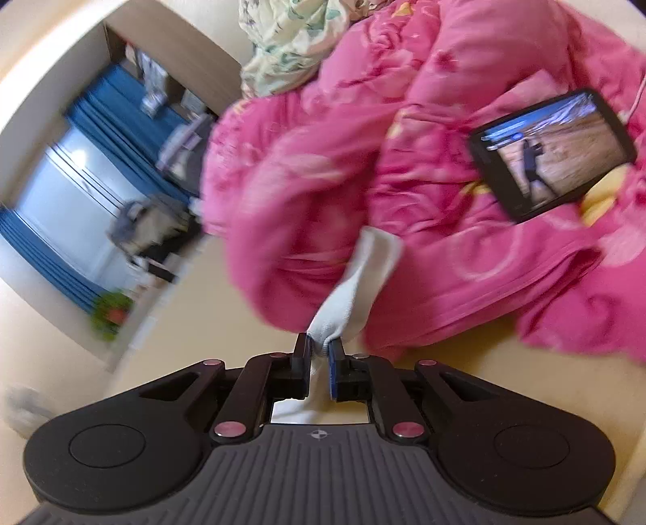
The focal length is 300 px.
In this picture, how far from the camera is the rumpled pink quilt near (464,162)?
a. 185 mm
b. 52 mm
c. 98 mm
a.
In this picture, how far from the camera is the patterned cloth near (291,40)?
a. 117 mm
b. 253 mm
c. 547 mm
c.
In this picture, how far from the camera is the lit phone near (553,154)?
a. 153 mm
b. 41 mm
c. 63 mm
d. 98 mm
a.
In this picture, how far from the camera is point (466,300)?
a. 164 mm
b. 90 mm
a.
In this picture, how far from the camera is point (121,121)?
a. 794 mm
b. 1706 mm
b.
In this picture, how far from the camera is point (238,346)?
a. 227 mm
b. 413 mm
b.
